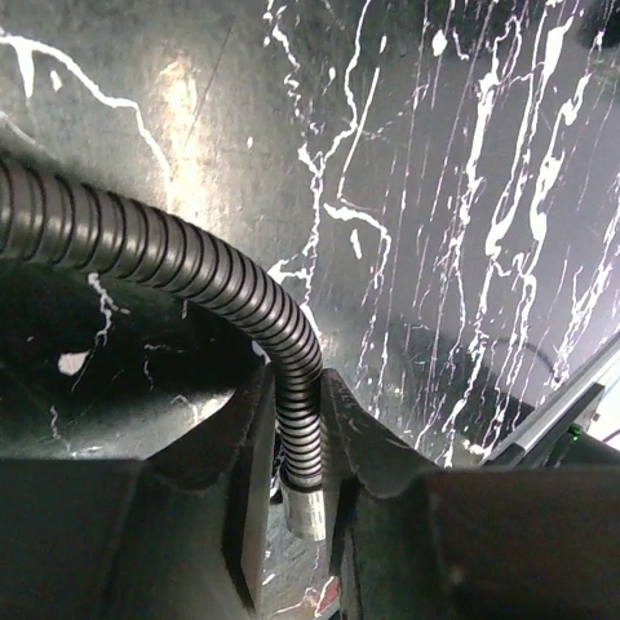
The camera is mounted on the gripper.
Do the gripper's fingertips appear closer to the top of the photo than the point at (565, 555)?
Yes.
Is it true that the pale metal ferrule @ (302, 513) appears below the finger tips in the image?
Yes.
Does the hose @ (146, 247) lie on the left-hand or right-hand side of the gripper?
That's left.
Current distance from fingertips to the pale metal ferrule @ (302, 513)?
Something like 5.2 centimetres.
